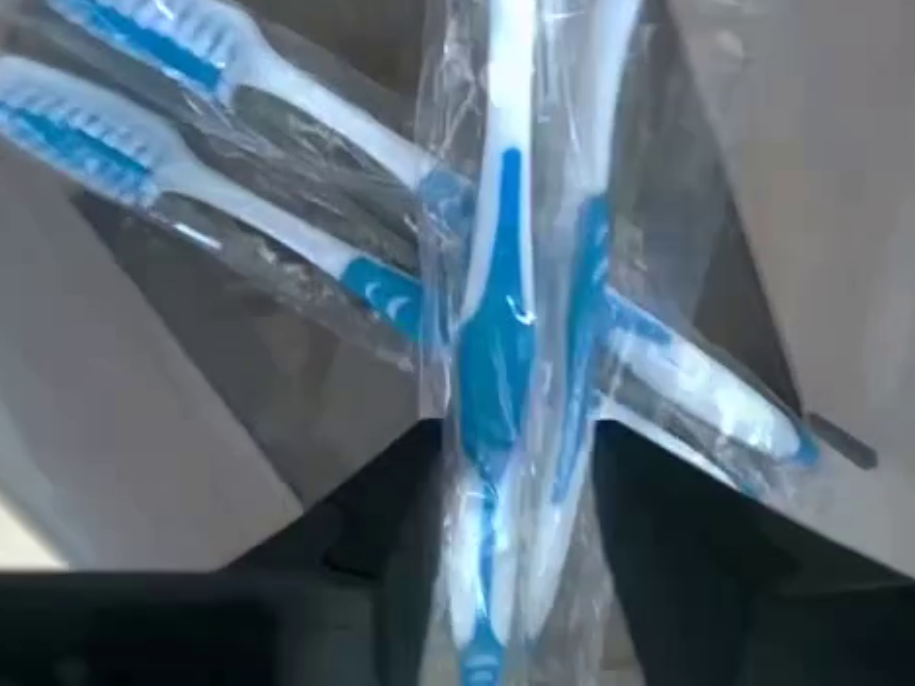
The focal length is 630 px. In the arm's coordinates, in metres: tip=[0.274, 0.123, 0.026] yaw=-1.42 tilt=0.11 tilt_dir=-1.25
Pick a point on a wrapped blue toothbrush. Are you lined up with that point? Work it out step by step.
Wrapped blue toothbrush: at (489, 442)
Where the gripper would land: (521, 443)
Error right in the picture ≈ -0.007 m
Error up in the picture ≈ 0.003 m
Picture right, in the arm's axes = (cos(yaw), sin(yaw)) = (cos(-1.42), sin(-1.42)) = (0.150, -0.989)
Picture up, in the arm's axes = (-sin(yaw), cos(yaw)) = (0.989, 0.150)
Move = error right × picture right + error up × picture up = -0.007 × (0.150, -0.989) + 0.003 × (0.989, 0.150) = (0.002, 0.007) m
Goal = tip + move = (0.274, 0.123) + (0.002, 0.007) = (0.276, 0.130) m
Distance to move = √(0.002² + 0.007²) = 0.007 m
Lined up (within 0.02 m)? 0.007 < 0.02, so yes
